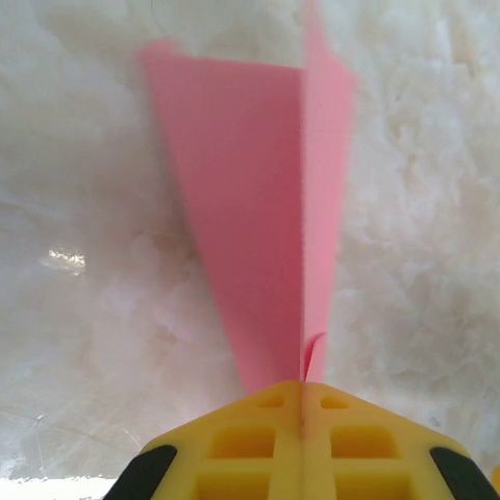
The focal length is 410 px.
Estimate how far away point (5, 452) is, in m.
0.131
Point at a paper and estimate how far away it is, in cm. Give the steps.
Location: (257, 132)
Edge pixels: (245, 63), (323, 364)
Size in the image = sqrt((323 - 245)**2 + (364 - 63)**2) = 311 px
True size ~ 14.5 cm
Depth = focal length * true size / size in the image = 410 * 14.5 / 311 = 19.1 cm
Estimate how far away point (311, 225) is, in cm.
19.9
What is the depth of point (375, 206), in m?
0.223
